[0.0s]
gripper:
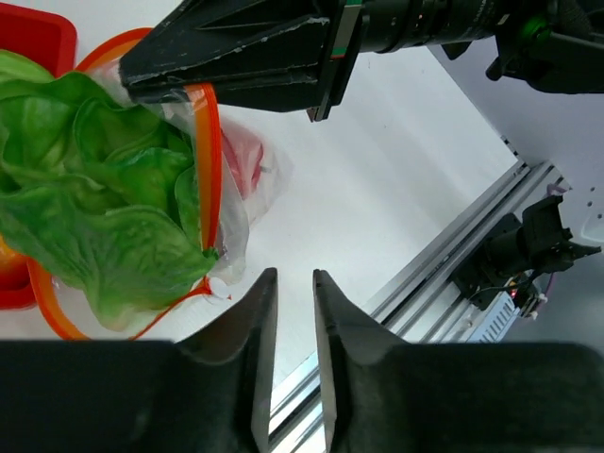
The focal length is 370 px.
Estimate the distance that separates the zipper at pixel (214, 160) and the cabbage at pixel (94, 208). 2.3 inches
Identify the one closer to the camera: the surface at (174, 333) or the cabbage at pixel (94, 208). the cabbage at pixel (94, 208)
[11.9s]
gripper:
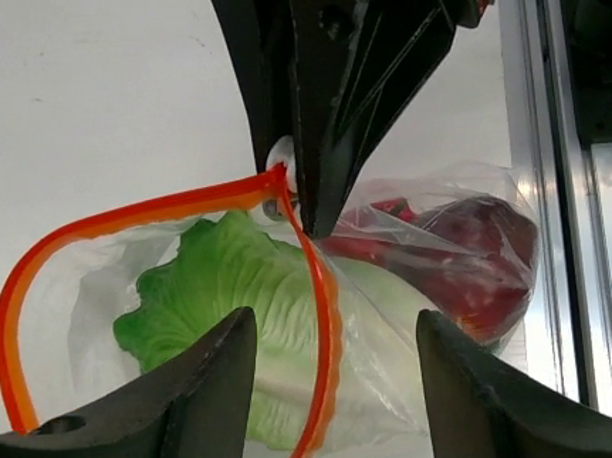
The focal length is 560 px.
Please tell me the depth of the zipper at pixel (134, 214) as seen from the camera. 7.4 inches
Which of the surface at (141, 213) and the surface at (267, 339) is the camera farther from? the surface at (267, 339)
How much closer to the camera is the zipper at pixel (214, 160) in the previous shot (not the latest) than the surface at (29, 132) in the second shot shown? 17.6 inches
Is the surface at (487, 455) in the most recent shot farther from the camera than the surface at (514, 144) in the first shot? no
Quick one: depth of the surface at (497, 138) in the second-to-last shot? 28.1 inches
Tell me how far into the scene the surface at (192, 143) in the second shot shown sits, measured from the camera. 21.3 inches
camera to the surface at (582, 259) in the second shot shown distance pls 15.8 inches
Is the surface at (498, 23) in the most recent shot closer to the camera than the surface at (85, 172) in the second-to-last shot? no
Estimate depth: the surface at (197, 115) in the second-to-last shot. 5.8 inches
